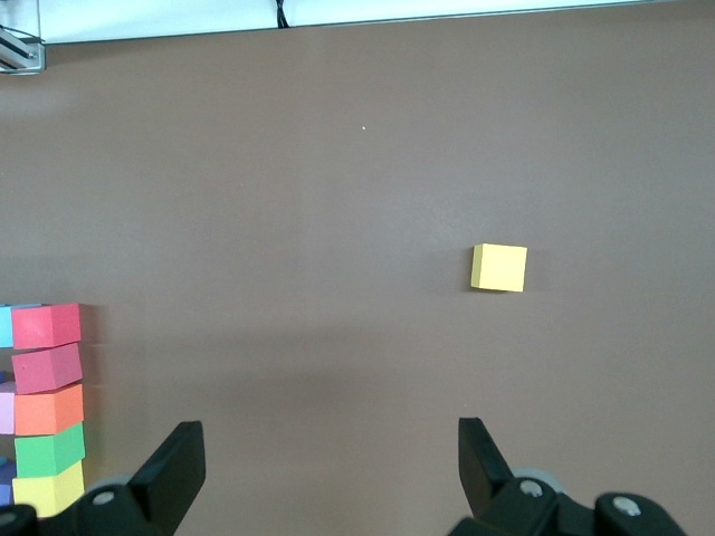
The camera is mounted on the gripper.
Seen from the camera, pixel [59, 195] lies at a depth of 69 cm.
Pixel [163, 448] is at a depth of 13 cm.
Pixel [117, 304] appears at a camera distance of 69 cm.
